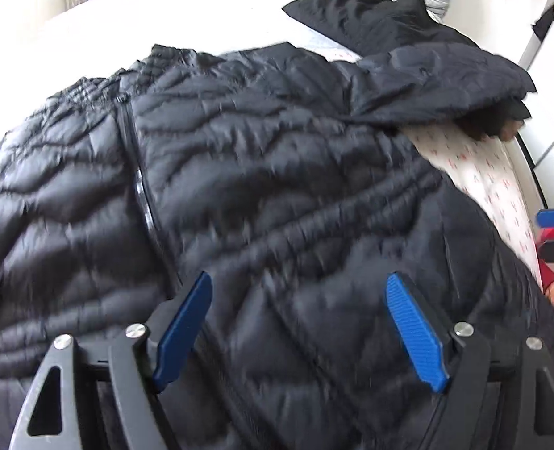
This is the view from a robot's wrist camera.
which of pixel 322,406 and pixel 424,15 does the camera see from farther away pixel 424,15
If you measured straight from pixel 180,133 to pixel 424,15 with a ruler, what would you get? Give it in centimeters. ~63.6 centimeters
Determine whether pixel 180,133 is located at a distance greater than 14 centimeters from the camera. Yes or no? yes
Between pixel 393,264 and pixel 425,185, what's the distance? Give it in centimeters. ~9.2 centimeters
Say whether pixel 393,264 is located less than 40 centimeters from the camera that shot this. Yes or no? yes
How far off is pixel 425,185 from whoever took this picture? Give it in centimeters. ~23.0 centimeters
Distance of pixel 375,259 from the lens? Give it in centimeters. ~19.8 centimeters
Guess how far pixel 277,21 is from the lens. Give it in centimeters. ~56.8 centimeters
